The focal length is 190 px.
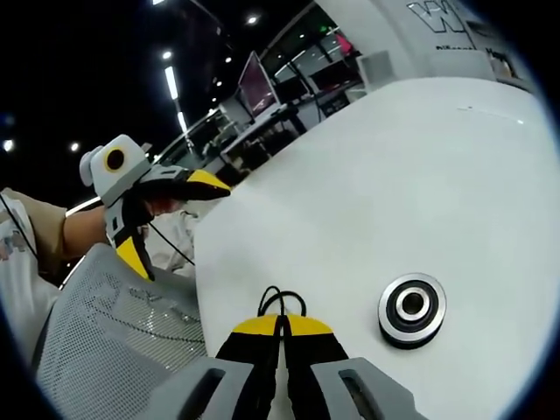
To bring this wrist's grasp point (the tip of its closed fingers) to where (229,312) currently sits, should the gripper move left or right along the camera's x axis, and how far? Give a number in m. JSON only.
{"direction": "left", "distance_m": 0.060}

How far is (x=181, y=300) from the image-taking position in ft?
0.73

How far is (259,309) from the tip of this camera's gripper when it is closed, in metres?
0.04

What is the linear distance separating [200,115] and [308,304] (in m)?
5.07

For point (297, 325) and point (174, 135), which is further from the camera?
point (174, 135)

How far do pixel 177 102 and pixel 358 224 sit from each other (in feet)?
12.20

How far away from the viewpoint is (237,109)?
406.6cm

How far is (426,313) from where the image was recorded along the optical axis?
6.6 centimetres

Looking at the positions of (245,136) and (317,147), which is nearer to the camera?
(317,147)

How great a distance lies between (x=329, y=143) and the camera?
36.7cm

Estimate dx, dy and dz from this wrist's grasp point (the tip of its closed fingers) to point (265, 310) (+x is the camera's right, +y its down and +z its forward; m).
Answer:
(-0.019, 0.017, 0.028)

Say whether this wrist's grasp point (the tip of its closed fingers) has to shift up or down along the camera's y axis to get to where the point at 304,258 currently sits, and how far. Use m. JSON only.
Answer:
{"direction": "up", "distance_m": 0.027}

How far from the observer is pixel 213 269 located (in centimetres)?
25.3

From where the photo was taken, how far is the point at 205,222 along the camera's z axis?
0.45 m

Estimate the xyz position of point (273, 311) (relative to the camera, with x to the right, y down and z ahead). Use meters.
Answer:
(-0.008, 0.078, 0.148)

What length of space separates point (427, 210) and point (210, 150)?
349.4 cm

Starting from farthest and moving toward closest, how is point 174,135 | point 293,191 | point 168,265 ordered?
point 174,135, point 168,265, point 293,191

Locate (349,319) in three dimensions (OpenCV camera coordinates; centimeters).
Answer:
(4.6, 6.7, 10.8)

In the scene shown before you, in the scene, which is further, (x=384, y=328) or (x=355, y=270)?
(x=355, y=270)

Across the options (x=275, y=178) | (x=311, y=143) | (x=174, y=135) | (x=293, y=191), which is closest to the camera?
(x=293, y=191)

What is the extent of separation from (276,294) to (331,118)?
59.4 centimetres

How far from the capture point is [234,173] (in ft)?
10.54

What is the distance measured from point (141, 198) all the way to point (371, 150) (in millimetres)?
337

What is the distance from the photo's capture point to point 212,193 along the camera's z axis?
16.8 cm

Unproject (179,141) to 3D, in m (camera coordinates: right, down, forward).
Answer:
(-2.573, -2.031, 3.813)

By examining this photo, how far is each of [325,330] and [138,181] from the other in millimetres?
243

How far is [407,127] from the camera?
24.4cm
